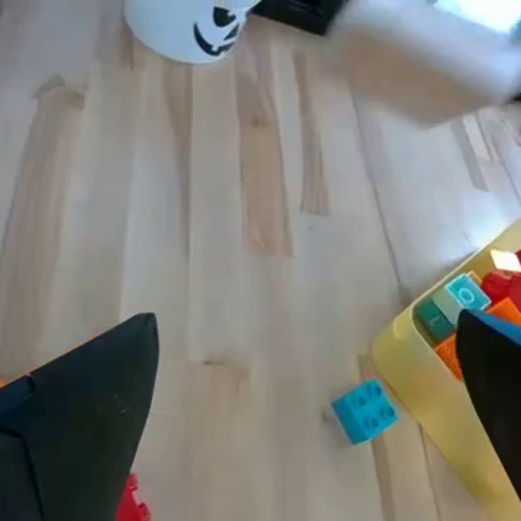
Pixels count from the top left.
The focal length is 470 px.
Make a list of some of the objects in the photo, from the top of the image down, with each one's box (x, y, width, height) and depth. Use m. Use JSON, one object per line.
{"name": "red toy block", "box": [480, 271, 32, 31], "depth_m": 0.403}
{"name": "light blue toy block", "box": [431, 274, 60, 50], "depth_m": 0.379}
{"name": "light blue toy block", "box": [414, 298, 40, 45], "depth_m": 0.394}
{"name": "blue toy block", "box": [331, 379, 67, 65], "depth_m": 0.322}

